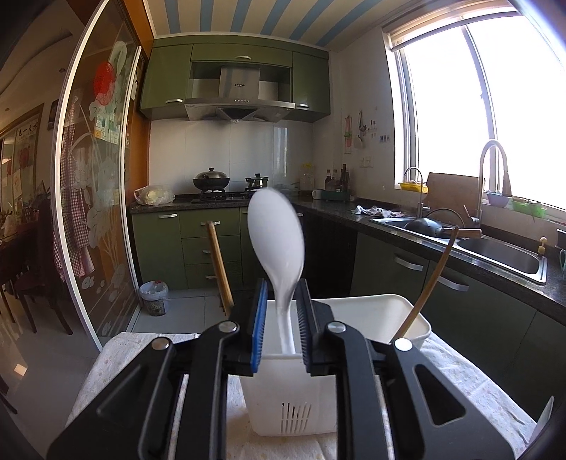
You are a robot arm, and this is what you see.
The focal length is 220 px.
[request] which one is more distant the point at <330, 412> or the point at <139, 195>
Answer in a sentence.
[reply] Of the point at <330, 412> and the point at <139, 195>, the one sitting further away is the point at <139, 195>.
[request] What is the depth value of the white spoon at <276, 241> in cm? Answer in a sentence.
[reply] Looking through the camera, the white spoon at <276, 241> is about 12.7 cm away.
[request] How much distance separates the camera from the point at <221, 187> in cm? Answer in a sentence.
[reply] Looking through the camera, the point at <221, 187> is about 179.7 cm away.
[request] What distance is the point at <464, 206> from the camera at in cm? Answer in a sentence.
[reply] The range from the camera to the point at <464, 206> is 70.7 cm.
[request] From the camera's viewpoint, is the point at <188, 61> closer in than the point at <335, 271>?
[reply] No
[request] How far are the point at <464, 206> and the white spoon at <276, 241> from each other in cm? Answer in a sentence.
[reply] A string stretched from the point at <464, 206> to the white spoon at <276, 241> would measure 100.9 cm.
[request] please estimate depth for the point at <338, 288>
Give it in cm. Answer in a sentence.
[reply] The point at <338, 288> is at a depth of 112.9 cm.
